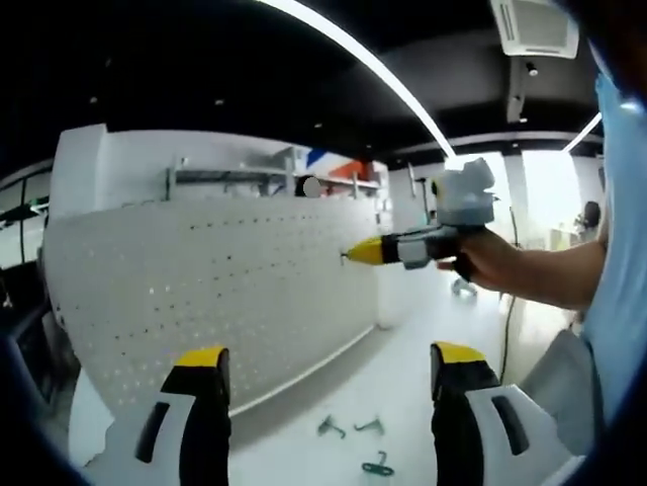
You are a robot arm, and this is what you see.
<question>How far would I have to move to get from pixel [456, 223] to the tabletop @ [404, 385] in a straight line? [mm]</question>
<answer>~328 mm</answer>
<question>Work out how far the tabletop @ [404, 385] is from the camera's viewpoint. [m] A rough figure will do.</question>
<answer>Roughly 0.34 m.</answer>
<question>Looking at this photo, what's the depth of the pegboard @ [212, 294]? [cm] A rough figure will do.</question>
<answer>Close to 28 cm.</answer>
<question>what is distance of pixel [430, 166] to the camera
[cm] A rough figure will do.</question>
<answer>It's 481 cm away.</answer>
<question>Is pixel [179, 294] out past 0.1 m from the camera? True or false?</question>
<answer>true</answer>
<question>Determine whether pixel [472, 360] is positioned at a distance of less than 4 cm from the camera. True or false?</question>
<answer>false</answer>
